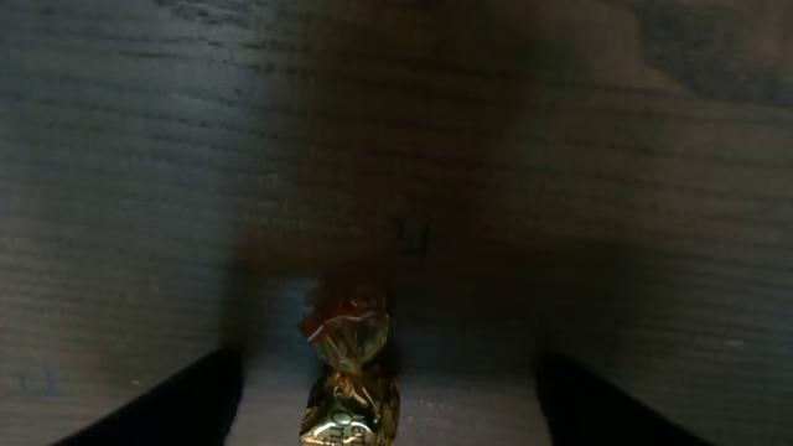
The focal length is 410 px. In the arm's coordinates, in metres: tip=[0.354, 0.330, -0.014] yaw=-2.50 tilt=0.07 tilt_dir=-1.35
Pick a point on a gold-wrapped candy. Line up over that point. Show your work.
Gold-wrapped candy: pixel (351, 416)
Where the gripper would land: (395, 351)
Offset right in the picture ≈ -0.009 m
Offset up in the picture ≈ 0.002 m
Picture right, in the arm's axes = (cos(yaw), sin(yaw)) = (cos(-2.50), sin(-2.50)) = (-0.801, -0.598)
Picture up, in the arm's axes = (-sin(yaw), cos(yaw)) = (0.598, -0.801)
Move = offset right × picture right + offset up × picture up = -0.009 × (-0.801, -0.598) + 0.002 × (0.598, -0.801) = (0.008, 0.004) m
Target = tip + move = (0.354, 0.330) + (0.008, 0.004) = (0.362, 0.334) m
Length of the move = √(0.008² + 0.004²) = 0.009 m
Lined up before moving (within 0.02 m)? 0.009 < 0.02, so yes
